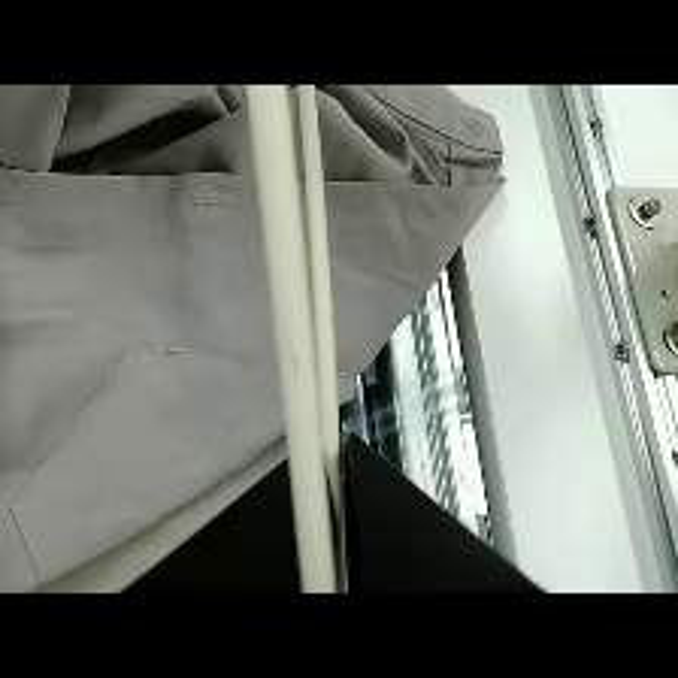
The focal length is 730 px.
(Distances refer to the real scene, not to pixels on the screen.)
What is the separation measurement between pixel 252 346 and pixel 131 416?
0.180 feet

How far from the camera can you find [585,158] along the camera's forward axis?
0.39 meters

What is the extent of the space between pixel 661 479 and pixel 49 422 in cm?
26.8

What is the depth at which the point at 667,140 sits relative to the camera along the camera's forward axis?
1.344 feet

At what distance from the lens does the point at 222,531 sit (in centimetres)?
7.8

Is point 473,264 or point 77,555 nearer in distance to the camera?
point 77,555

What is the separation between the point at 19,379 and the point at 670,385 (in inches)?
11.31

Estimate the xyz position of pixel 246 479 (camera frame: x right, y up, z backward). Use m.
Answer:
(-0.026, -0.049, -0.279)

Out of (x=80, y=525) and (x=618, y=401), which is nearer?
(x=80, y=525)

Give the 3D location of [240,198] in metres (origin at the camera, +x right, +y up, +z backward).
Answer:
(-0.032, 0.065, -0.310)

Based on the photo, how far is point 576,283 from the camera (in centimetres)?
36.3

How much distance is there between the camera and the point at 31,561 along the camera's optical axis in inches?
9.69

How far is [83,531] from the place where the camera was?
254mm

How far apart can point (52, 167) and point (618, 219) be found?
0.880ft

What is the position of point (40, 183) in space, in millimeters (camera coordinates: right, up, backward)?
(-108, 66, -285)

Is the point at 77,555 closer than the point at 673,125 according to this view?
Yes

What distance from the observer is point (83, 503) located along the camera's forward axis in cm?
25.6

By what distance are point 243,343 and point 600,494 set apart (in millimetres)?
176

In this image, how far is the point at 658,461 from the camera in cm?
33.6

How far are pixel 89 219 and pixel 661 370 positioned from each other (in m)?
0.27

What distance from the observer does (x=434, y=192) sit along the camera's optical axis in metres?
0.34
